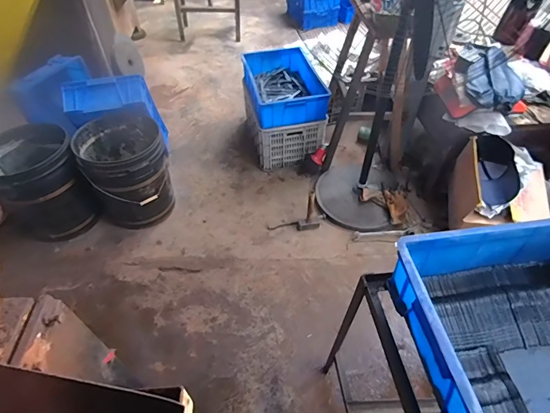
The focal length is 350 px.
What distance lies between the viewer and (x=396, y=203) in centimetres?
168.4

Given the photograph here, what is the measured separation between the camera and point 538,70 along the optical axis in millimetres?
1694

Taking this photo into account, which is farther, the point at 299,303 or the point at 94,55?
the point at 94,55

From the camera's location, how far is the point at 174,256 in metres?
1.60

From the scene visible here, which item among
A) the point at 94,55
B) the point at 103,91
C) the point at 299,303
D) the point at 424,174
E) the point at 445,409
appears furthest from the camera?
the point at 94,55

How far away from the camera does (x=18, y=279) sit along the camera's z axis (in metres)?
1.47

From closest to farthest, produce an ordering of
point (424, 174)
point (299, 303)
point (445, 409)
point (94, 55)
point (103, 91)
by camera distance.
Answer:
point (445, 409)
point (299, 303)
point (103, 91)
point (424, 174)
point (94, 55)

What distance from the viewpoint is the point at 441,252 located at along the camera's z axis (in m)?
0.67

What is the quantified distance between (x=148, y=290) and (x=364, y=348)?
2.967ft

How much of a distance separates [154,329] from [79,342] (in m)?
0.75

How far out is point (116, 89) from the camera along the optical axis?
1.59 metres

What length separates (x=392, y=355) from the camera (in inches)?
25.42

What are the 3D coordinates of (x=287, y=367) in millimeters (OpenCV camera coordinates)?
(44, 581, 1262)

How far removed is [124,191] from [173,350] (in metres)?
0.69

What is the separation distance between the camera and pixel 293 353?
1.30 m

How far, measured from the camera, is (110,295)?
4.786 feet

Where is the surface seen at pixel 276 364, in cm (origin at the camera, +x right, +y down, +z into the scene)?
(0.4, 57.3, 127.6)

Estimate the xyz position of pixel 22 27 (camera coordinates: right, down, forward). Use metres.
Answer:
(-1.309, -0.927, 1.819)

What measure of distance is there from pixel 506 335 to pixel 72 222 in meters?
1.73

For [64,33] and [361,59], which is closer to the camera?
[361,59]

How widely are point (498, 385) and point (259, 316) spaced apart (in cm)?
92.4

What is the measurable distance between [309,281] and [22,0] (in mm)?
1995

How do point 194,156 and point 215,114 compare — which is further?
point 215,114
